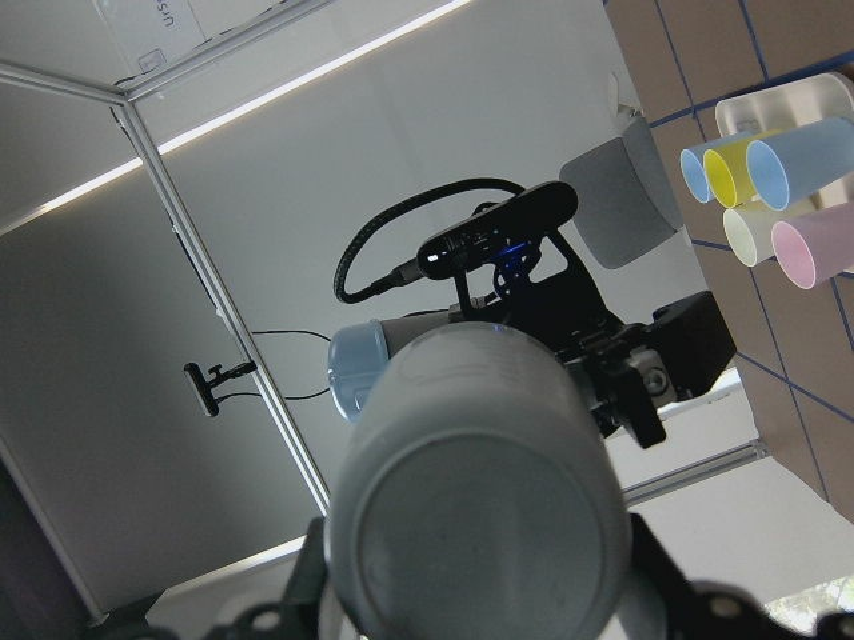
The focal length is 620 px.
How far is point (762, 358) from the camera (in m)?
1.112
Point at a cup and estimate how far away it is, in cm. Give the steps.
Location: (793, 163)
Edges: (795, 129), (814, 190)
Span in pixels = sqrt((814 - 795)**2 + (190 - 129)**2) = 64 px
Actual span ~ 6.2 cm
Distance from the camera = focal length * actual span / span in pixels = 620 * 6.2 / 64 = 60.1 cm
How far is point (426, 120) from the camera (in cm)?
226.8
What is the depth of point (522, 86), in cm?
222.6
